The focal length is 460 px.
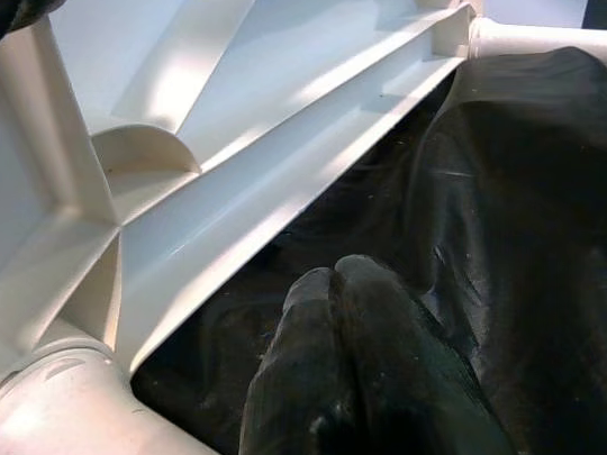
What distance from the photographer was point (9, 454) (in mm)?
128

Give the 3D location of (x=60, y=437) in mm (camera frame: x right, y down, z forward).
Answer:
(-70, 61, 130)

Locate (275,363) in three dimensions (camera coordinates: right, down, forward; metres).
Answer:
(-0.004, 0.020, 0.066)

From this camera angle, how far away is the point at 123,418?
0.447 feet

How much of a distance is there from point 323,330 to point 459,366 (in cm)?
2.0

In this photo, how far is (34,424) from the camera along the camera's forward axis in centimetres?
13.3

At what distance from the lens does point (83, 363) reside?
0.502 feet

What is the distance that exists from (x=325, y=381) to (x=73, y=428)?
4.24 inches

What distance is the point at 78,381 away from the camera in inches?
5.74

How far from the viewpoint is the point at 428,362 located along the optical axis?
0.060 meters

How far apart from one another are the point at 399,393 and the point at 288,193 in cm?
21.9

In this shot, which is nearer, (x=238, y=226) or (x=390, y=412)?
(x=390, y=412)

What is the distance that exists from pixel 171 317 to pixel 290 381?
0.143 m

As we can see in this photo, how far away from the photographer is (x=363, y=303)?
70mm

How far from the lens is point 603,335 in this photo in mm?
182

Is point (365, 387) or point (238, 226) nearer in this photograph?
point (365, 387)

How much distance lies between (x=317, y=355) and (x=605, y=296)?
18.4cm

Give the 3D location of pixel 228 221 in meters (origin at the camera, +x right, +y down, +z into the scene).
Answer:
(-0.041, -0.003, 0.248)

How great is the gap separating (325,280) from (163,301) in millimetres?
132

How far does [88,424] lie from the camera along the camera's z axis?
133 millimetres
